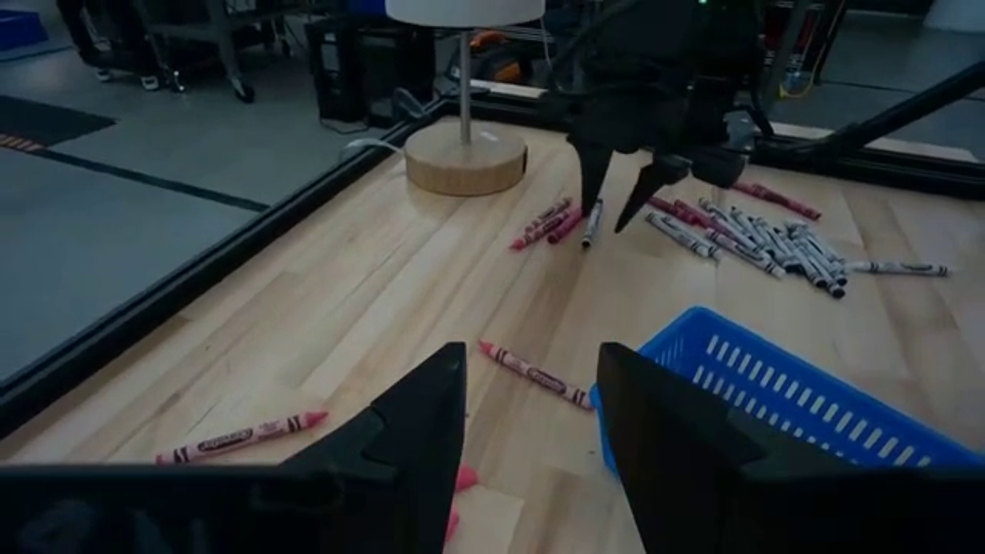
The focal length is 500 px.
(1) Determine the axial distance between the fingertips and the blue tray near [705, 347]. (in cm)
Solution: around 18.3cm
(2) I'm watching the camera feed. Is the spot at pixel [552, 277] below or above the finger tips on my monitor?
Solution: above
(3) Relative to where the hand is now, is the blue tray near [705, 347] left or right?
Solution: right
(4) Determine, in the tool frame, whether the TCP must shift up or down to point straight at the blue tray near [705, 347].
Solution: down
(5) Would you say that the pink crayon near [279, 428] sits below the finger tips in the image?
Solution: yes
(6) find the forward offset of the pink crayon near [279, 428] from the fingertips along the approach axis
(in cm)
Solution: around 14.8cm
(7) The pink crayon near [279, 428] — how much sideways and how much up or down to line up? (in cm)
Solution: 13.8cm left, then 12.6cm down
